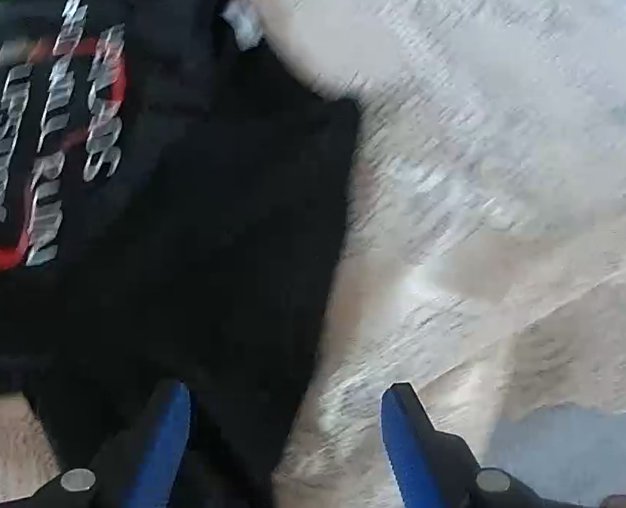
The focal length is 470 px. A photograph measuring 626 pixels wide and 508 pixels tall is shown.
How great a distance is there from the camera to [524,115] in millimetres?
245

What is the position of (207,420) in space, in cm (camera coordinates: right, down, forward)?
(-5.1, 8.1, 21.3)

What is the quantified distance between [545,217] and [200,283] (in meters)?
0.19

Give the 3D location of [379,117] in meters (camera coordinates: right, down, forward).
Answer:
(0.039, -0.079, 0.260)

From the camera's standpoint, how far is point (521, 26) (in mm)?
268

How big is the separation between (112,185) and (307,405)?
0.17m

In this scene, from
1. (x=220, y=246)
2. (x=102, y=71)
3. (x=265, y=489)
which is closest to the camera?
(x=265, y=489)

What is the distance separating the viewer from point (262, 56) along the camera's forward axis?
282 millimetres

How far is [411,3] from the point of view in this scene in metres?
0.29

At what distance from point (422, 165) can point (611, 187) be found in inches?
4.46

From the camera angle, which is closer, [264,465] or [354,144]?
[264,465]

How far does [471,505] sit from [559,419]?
0.16 meters

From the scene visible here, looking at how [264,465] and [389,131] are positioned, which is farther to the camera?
[389,131]

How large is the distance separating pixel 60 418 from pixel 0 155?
210mm

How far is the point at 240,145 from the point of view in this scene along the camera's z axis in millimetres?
259

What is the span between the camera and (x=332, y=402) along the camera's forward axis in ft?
0.69

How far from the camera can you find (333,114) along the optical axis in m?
0.26

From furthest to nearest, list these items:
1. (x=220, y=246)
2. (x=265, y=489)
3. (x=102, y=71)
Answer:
(x=102, y=71) > (x=220, y=246) > (x=265, y=489)

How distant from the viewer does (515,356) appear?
20.5 centimetres

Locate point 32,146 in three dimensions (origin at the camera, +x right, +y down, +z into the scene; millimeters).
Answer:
(-204, -82, 290)

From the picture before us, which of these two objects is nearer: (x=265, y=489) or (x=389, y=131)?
(x=265, y=489)

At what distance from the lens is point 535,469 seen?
0.613 feet

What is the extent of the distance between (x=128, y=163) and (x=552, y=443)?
0.937 feet
